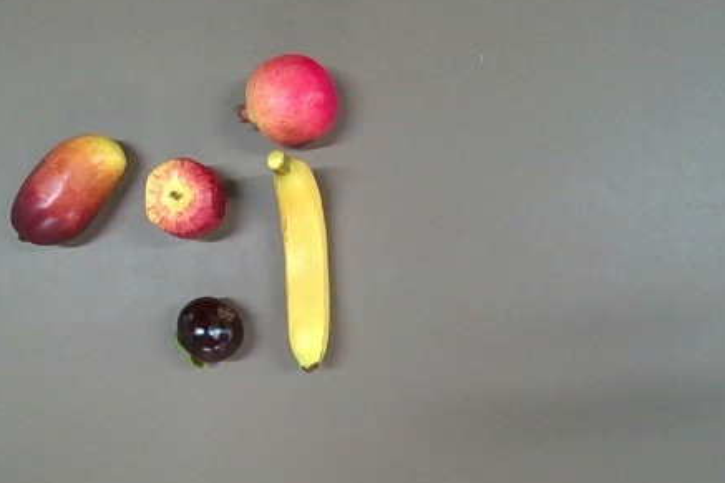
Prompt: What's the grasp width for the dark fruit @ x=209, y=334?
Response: roughly 2.3 inches

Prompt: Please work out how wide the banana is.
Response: roughly 1.4 inches

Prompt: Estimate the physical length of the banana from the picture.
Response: roughly 7.1 inches

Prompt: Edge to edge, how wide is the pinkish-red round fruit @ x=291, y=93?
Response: roughly 3.1 inches

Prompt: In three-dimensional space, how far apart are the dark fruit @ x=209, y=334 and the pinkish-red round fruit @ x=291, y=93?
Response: roughly 8.5 inches

